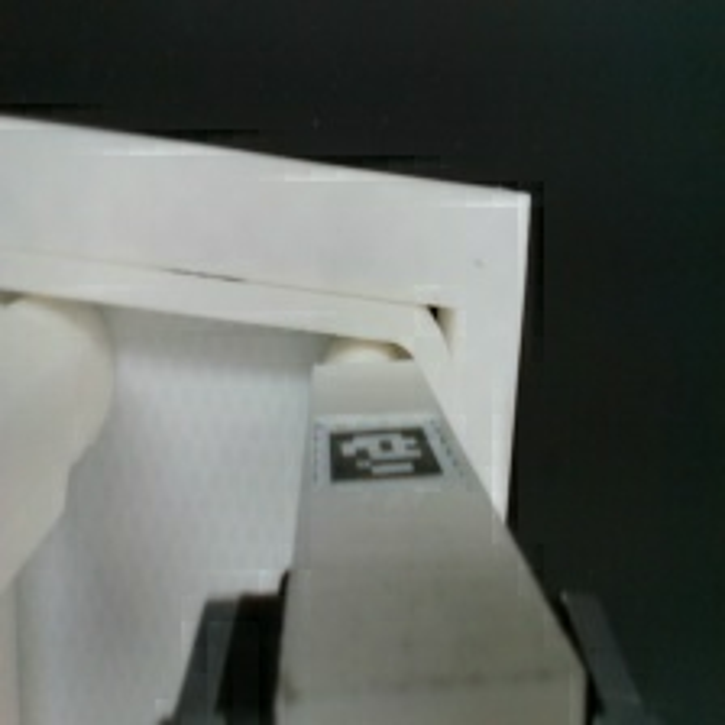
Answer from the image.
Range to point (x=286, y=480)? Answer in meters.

0.18

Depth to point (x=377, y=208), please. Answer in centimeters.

15

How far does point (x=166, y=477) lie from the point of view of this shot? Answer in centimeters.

18

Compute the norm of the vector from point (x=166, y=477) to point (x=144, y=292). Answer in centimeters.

5

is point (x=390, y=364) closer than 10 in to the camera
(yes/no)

yes

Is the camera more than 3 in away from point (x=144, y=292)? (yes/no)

yes

